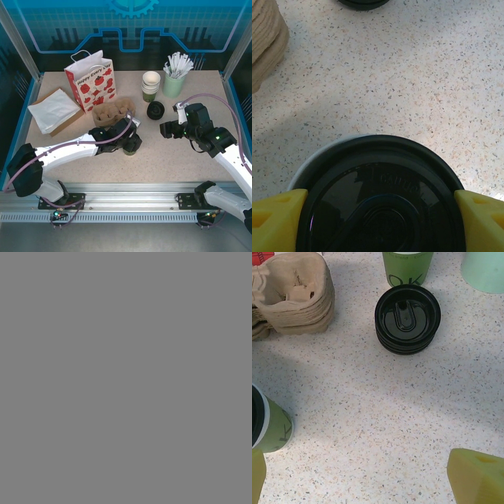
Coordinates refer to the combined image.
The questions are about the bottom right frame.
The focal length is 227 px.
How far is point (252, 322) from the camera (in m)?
0.34
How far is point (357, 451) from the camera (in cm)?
31.4
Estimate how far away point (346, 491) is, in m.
0.30
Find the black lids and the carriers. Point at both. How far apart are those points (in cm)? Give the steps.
Black lids: at (407, 319), depth ~ 32.6 cm
Carriers: at (262, 296), depth ~ 31.9 cm
Offset in the image plane ~ 21.0 cm
Depth offset = 32.6 - 31.9 = 0.7 cm
Total distance = sqrt(offset in the image plane**2 + depth offset**2) = sqrt(21.0**2 + 0.7**2) = 21.0 cm
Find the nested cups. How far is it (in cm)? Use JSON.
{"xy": [408, 258], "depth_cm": 31.0}
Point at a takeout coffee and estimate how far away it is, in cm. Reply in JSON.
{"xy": [274, 428], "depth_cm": 26.1}
